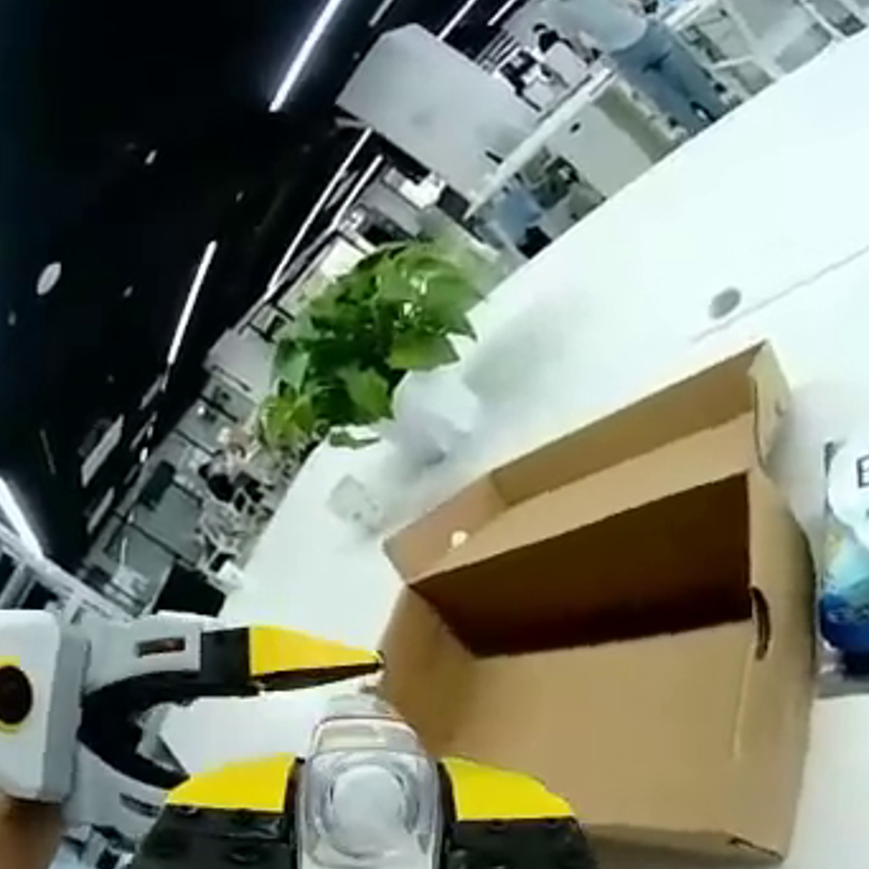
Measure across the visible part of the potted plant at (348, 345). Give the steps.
True size ~ 20.9 cm
Opposite edges: (285, 331), (441, 366)
Apparent size = sqrt((441 - 285)**2 + (366 - 331)**2) = 160 px
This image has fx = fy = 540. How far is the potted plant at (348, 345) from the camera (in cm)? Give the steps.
Distance = focal length * true size / apparent size = 540 * 20.9 / 160 = 70.5 cm
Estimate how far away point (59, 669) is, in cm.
17.9
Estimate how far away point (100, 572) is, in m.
5.25
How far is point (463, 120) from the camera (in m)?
4.17
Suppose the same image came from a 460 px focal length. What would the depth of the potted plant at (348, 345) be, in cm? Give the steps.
Distance = focal length * true size / apparent size = 460 * 20.9 / 160 = 60.1 cm
